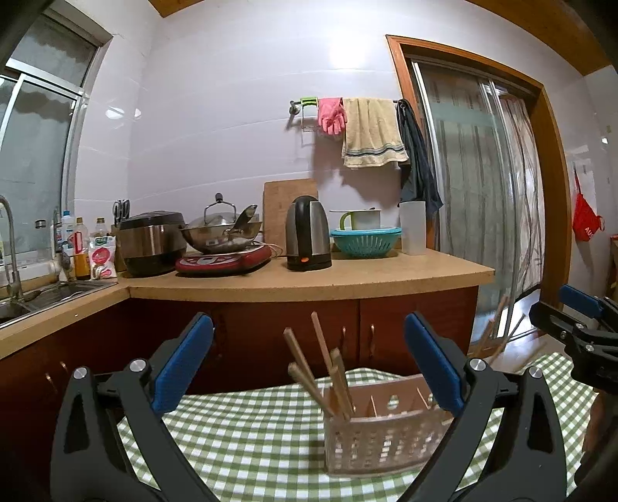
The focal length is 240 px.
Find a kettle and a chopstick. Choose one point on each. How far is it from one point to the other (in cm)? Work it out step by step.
Kettle: at (308, 241), depth ≈ 71.7 cm
Chopstick: at (294, 372), depth ≈ 16.3 cm
Difference in the image plane ≈ 11.7 cm
Depth difference = 71.7 − 16.3 = 55.4 cm
Straight-line distance = √(difference in the image plane² + depth difference²) = √(11.7² + 55.4²) = 56.6 cm
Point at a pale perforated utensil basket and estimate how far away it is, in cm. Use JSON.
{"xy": [396, 431], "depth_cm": 19.1}
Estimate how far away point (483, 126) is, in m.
1.201
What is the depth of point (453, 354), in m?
0.072
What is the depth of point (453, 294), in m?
0.557
